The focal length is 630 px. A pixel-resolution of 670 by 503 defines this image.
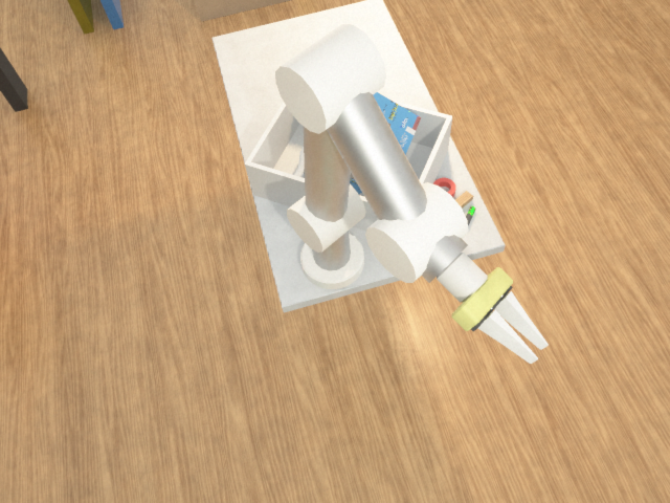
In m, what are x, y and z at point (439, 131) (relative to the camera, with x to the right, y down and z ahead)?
(0.253, -0.291, 1.536)

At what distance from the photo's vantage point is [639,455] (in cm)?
206.2

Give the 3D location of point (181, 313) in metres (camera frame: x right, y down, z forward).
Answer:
(-0.592, 0.240, 2.445)

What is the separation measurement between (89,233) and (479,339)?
5.427 ft

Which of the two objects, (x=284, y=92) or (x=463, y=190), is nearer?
(x=284, y=92)

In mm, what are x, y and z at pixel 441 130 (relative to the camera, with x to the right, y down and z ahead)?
(257, -292, 1530)

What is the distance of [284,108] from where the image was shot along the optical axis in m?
1.541

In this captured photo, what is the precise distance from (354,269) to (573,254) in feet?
4.561

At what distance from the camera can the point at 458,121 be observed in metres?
2.856

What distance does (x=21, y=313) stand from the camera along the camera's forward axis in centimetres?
249.3

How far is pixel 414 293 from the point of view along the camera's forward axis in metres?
2.421

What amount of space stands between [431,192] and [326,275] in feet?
1.563

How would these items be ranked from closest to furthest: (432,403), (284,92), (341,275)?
(284,92) < (341,275) < (432,403)

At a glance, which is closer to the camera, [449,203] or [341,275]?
[449,203]

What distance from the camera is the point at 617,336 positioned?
227.7 centimetres

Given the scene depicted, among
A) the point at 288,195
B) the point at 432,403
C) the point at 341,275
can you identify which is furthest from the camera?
the point at 432,403

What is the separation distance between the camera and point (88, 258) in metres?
2.607

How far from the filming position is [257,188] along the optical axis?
152.5 centimetres

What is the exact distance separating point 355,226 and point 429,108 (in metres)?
0.418

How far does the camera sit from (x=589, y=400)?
216.5 centimetres

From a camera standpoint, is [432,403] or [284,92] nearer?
[284,92]

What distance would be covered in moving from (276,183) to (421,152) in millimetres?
382

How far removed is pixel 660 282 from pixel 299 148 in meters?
1.557
